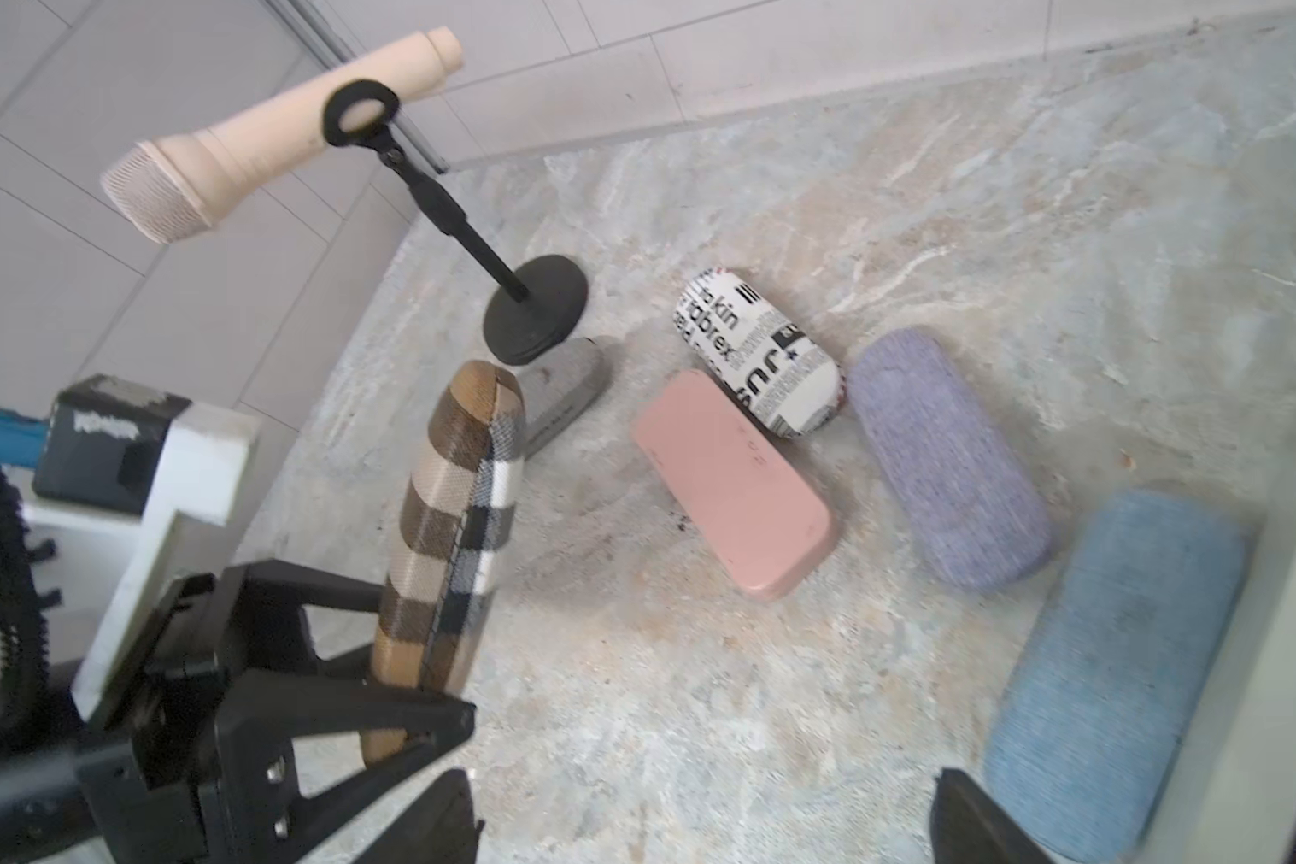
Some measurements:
- closer one (the microphone stand, the pink case near (733, 484)): the pink case
- required jaw opening for the plaid case near (459, 526): 39mm
- the grey case near (565, 395) depth: 474mm
- the newspaper-print case near (754, 362)-the lavender case near (947, 455) closer to camera: the lavender case
- distance from camera to the plaid case near (459, 526): 213mm
- the plaid case near (459, 526) estimated length: 122mm
